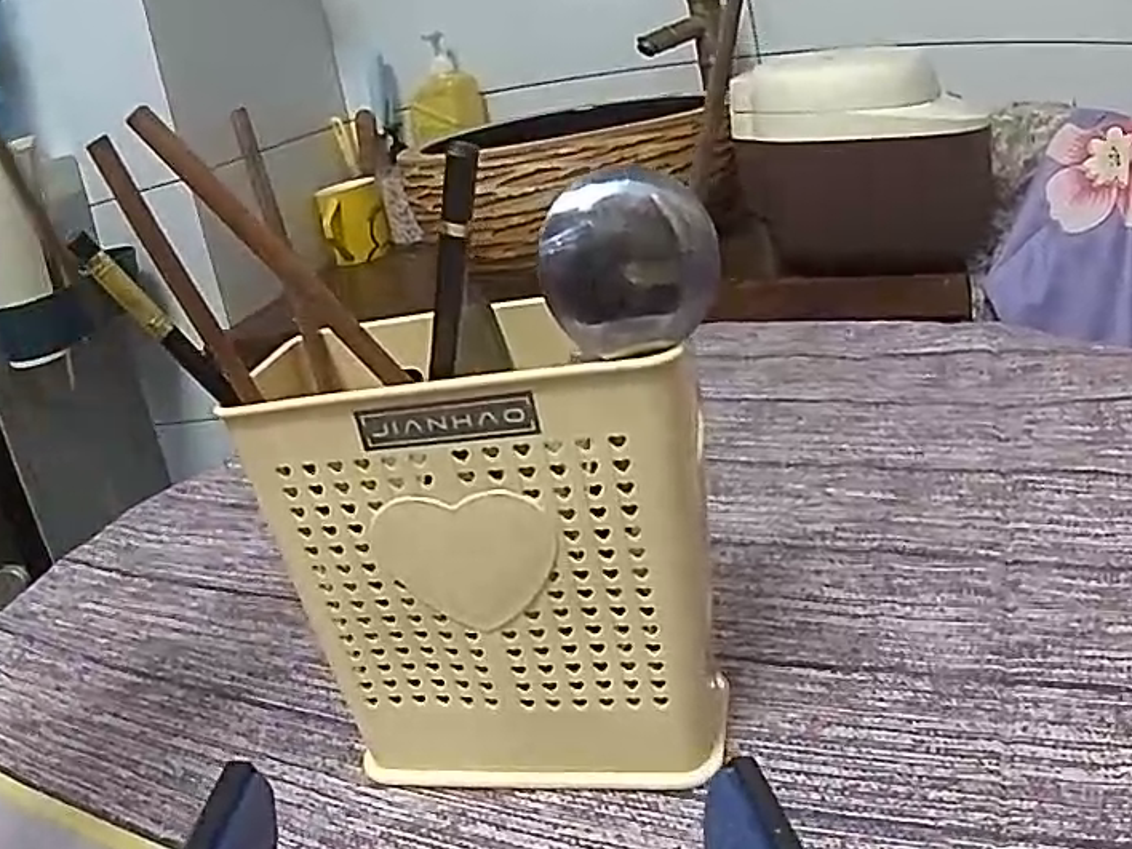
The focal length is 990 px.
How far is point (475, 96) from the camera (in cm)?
124.9
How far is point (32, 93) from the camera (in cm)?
102.9
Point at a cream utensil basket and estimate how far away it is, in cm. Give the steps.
Pixel: (491, 547)
Edges: (289, 572), (705, 534)
Size in pixels = sqrt((705 - 289)**2 + (572 - 534)**2) = 418 px
Physical size ~ 13.3 cm
Depth = focal length * physical size / size in pixels = 990 * 13.3 / 418 = 31.5 cm
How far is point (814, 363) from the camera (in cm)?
62.4
